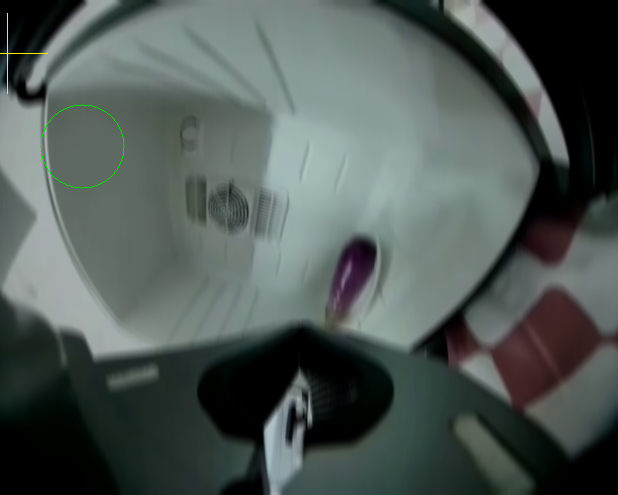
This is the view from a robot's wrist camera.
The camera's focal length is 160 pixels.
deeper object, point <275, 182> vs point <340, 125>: point <275, 182>
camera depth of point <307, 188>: 254mm
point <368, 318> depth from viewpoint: 222mm
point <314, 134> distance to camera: 210mm
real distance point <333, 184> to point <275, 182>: 95mm
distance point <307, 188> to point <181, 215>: 262mm
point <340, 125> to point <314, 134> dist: 41mm
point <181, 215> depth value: 273mm
